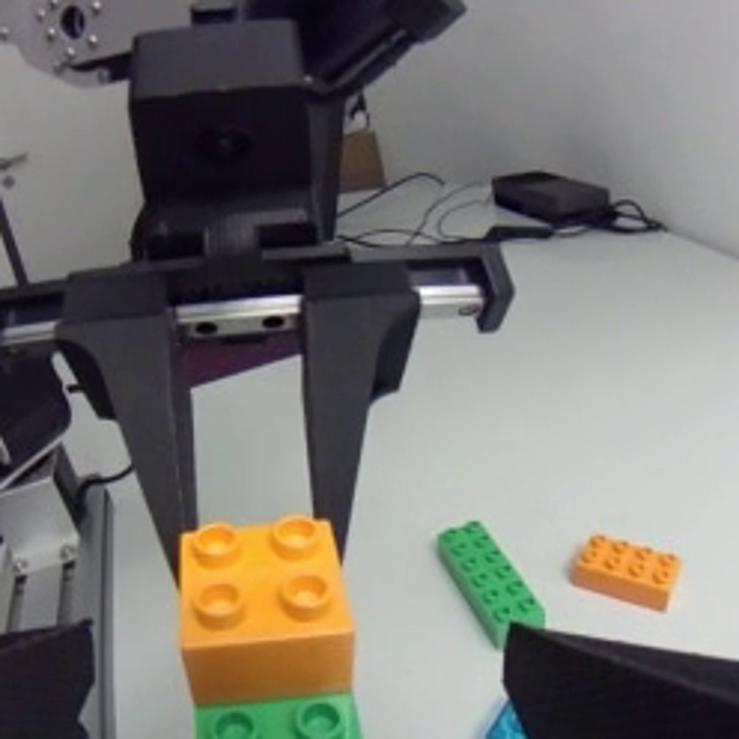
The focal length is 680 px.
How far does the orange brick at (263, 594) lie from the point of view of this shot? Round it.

The depth is 13 cm.

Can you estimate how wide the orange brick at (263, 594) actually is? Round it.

I'd put it at 3 cm.

